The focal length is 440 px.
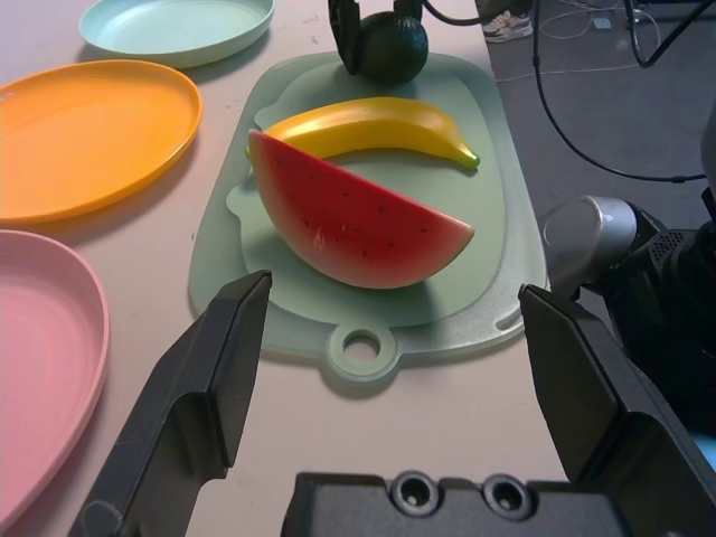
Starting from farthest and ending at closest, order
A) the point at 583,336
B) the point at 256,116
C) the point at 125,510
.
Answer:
the point at 256,116 > the point at 583,336 > the point at 125,510

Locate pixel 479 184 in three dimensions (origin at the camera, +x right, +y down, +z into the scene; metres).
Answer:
(0.087, -0.063, 0.316)

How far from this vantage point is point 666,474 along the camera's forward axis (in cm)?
7.3

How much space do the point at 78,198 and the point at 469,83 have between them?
1.110ft

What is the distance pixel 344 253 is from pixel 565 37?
2.488m

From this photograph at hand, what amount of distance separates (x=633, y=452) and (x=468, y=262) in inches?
7.72

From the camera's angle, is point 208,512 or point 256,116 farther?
point 256,116

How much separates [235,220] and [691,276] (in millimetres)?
371

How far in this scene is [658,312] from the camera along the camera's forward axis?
15.40 inches

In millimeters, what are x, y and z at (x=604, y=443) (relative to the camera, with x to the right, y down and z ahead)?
(46, 32, 83)

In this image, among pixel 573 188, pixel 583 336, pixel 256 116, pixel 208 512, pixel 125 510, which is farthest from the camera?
pixel 573 188

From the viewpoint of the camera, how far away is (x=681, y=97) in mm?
1794

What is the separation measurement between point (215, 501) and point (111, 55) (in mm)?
431

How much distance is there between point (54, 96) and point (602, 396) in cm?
47.1

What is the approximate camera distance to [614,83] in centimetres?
189.7

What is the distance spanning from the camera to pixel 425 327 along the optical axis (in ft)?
0.805

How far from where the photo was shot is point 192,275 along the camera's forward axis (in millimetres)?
276

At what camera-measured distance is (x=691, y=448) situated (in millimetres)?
71

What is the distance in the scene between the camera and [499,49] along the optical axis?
7.080ft

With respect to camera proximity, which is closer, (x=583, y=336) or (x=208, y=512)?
(x=583, y=336)

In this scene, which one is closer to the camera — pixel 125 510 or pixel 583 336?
pixel 125 510

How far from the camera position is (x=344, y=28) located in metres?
0.360

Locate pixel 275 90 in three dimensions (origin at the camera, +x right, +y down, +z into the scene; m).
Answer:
(-0.076, -0.166, 0.401)
